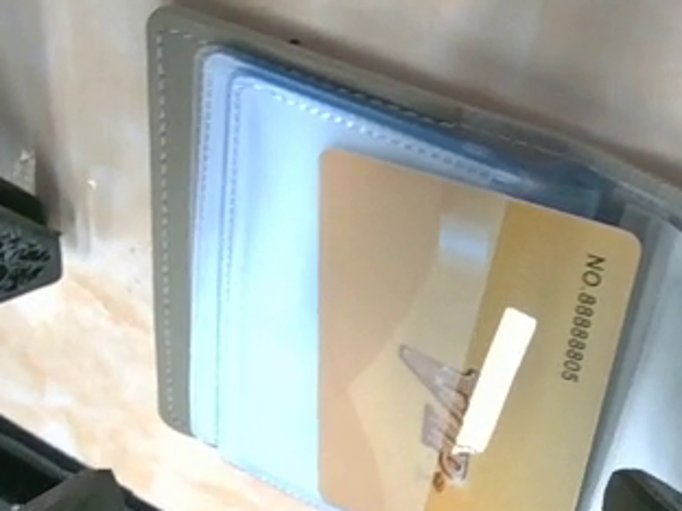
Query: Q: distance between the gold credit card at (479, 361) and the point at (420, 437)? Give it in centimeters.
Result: Estimated: 2.4 centimeters.
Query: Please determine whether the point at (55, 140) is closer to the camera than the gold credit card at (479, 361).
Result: No.
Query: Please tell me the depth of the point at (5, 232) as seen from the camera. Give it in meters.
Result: That's 0.192 meters.
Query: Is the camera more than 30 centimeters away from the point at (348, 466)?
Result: No.
